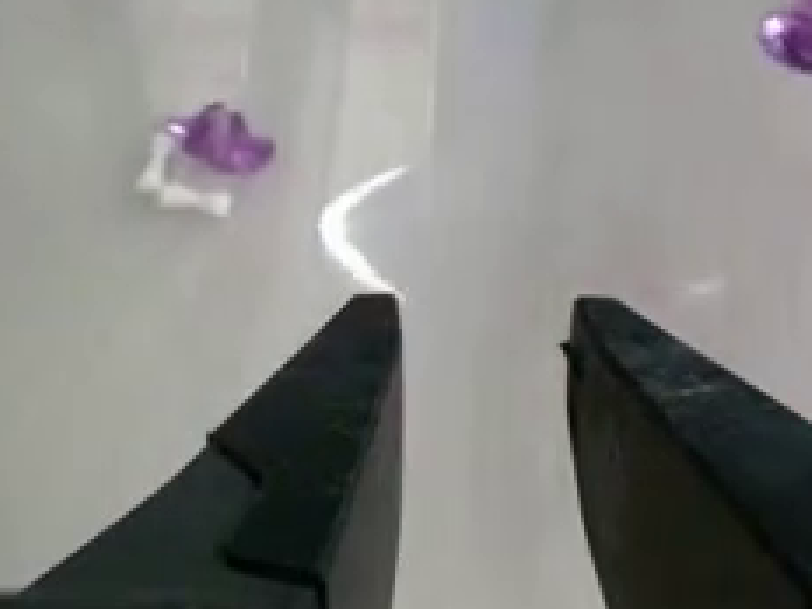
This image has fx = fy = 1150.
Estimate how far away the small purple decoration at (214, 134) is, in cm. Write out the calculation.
True size ≈ 3.5 cm
Opposite edges: (184, 116), (263, 163)
Size in pixels = √((263 - 184)² + (163 - 116)²) = 92 px
Distance = focal length · true size / size in pixels = 1150 · 3.5 / 92 = 43.8 cm
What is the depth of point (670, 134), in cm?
41.0
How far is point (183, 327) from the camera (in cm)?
36.1
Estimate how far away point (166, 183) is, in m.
0.399
